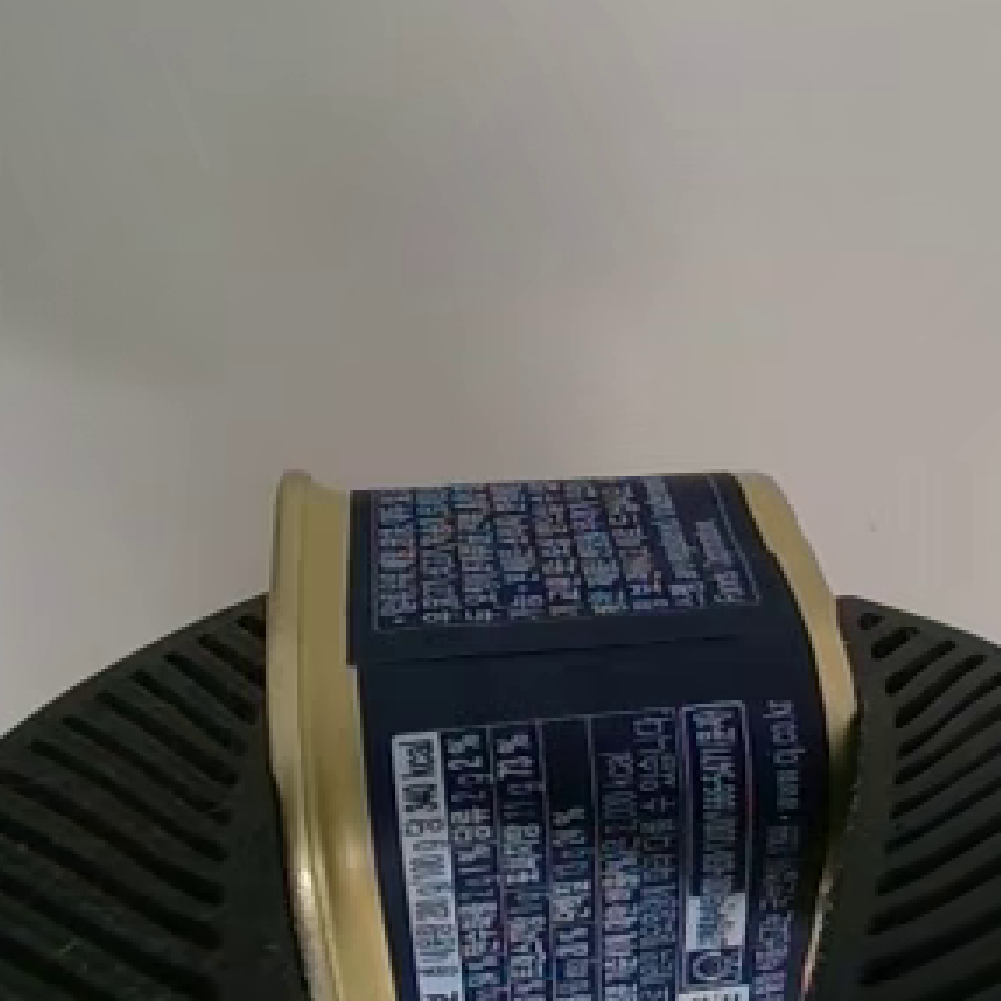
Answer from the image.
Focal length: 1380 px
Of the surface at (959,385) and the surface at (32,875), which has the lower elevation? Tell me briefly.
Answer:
It's the surface at (959,385).
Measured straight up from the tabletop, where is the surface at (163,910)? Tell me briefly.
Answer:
Its height is 11.9 centimetres.
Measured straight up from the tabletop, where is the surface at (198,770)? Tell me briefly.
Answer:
Its height is 10.4 centimetres.
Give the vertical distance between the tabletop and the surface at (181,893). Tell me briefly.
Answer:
Its height is 11.8 centimetres.
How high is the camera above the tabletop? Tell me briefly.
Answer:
The camera is at 20.7 centimetres.
